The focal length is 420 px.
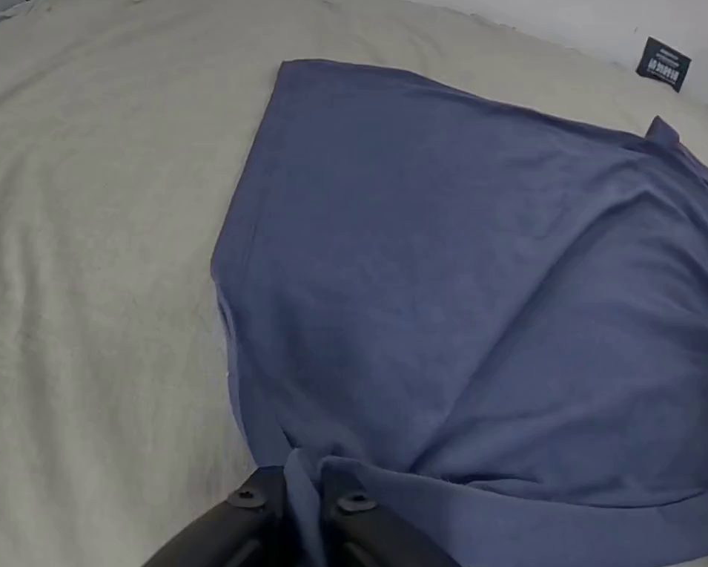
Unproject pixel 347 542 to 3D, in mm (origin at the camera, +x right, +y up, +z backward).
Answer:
(0, -52, -75)

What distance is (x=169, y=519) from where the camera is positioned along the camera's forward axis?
0.138 m

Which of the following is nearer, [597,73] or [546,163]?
[546,163]

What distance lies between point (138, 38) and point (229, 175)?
1.178 feet

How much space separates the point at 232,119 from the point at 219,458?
0.268 m

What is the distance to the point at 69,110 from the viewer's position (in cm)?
30.8

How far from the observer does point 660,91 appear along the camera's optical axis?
2.758 feet

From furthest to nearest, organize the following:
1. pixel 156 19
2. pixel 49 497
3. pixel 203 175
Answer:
pixel 156 19, pixel 203 175, pixel 49 497

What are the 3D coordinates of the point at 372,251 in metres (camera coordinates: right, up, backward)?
(0.010, 0.018, -0.236)

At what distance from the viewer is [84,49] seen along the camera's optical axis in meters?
0.411

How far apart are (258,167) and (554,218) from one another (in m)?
0.210

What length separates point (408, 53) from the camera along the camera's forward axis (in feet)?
1.636

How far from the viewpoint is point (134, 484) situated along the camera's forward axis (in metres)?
0.144

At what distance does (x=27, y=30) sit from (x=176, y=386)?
74.2 centimetres

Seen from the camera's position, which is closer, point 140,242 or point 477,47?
point 140,242

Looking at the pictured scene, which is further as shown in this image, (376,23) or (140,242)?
(376,23)

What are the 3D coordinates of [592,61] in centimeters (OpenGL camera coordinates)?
(58.7, 52.6, -83.3)

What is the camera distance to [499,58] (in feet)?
1.910

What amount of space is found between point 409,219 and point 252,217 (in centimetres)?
9.5

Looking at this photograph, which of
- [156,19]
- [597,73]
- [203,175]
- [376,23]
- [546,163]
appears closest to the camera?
[203,175]

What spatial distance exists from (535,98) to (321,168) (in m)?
0.358

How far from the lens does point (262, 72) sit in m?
0.393

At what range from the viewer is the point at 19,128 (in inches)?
11.11
